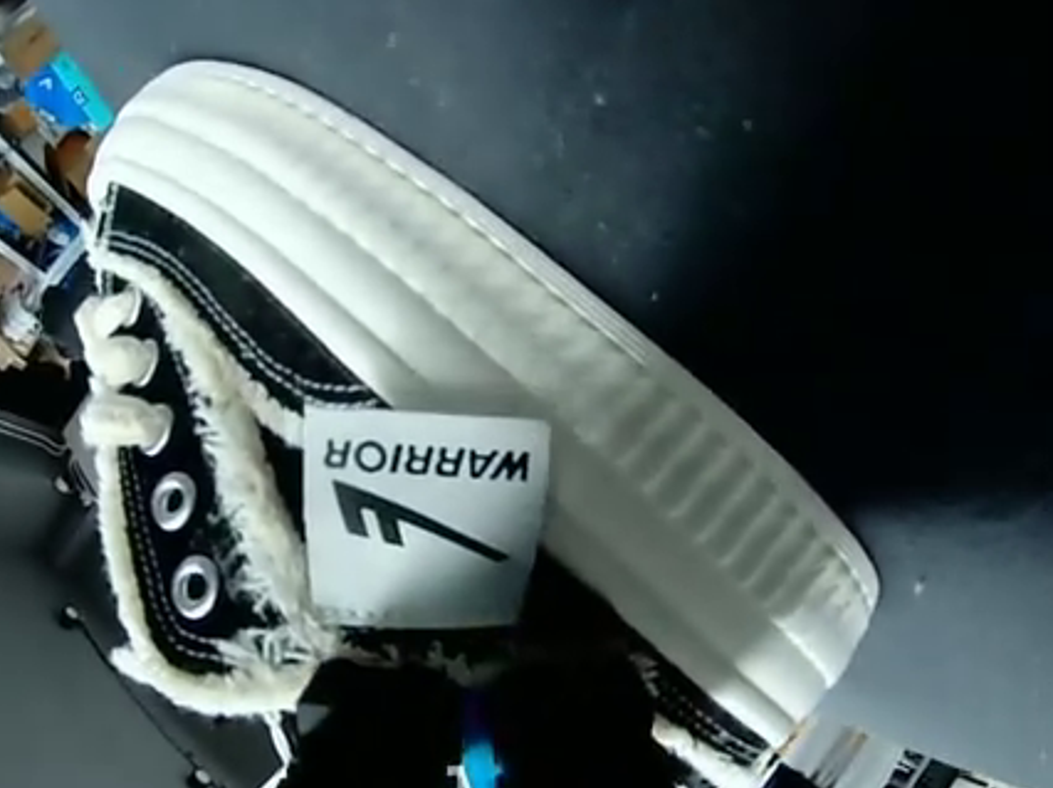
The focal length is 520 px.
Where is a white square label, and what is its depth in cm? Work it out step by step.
Position in the image: (421, 502)
Opposite edges: (304, 516), (541, 524)
Size in pixels = sqrt((541 - 304)^2 + (524 - 516)^2) = 237 px
Physical size: about 3.8 cm
Depth = focal length * physical size / size in pixels = 520 * 3.8 / 237 = 8.3 cm
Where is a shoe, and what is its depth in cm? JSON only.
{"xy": [283, 260], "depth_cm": 8.4}
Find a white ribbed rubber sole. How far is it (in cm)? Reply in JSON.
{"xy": [678, 515], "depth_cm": 7.4}
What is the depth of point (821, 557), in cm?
7.2
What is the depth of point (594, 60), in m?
0.045
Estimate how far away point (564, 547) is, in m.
0.077
